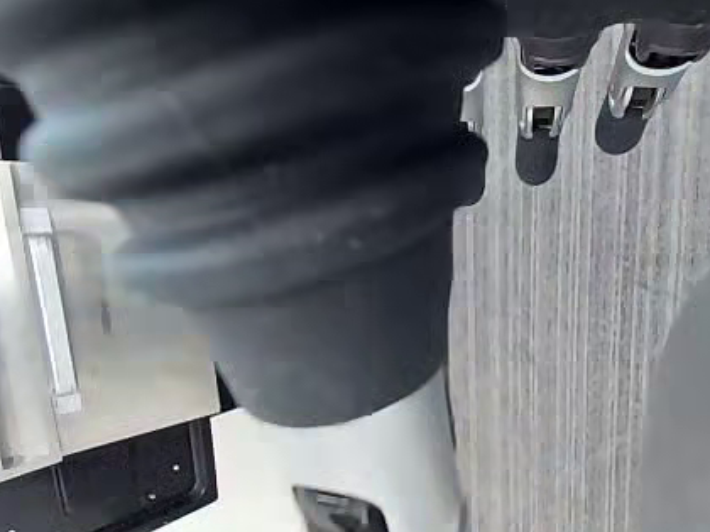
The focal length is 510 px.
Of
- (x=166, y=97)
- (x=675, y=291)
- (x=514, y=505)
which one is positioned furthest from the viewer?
(x=514, y=505)

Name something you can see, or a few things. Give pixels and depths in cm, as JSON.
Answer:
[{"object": "grey wood-grain floor", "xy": [562, 384], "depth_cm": 63.9}]

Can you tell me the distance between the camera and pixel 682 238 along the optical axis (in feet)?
1.65

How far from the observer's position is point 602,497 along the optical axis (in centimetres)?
61.7

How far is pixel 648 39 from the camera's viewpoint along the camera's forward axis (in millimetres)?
120

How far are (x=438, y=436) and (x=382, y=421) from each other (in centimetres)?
1.1

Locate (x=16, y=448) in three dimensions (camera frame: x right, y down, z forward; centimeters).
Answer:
(-34.7, 19.0, 55.7)

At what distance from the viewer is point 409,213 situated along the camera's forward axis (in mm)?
60

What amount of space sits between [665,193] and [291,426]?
0.56 meters

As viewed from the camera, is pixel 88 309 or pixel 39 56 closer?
pixel 39 56

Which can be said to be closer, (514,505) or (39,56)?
(39,56)

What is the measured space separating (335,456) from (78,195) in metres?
0.04

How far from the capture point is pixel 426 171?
6.1cm

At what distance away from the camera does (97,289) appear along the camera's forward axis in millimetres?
615

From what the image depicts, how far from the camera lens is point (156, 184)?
59 millimetres

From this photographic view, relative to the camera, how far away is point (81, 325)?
602 millimetres

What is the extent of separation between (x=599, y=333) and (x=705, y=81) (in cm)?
29.0

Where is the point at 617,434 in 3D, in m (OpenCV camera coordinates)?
(0.328, 0.211, 0.592)
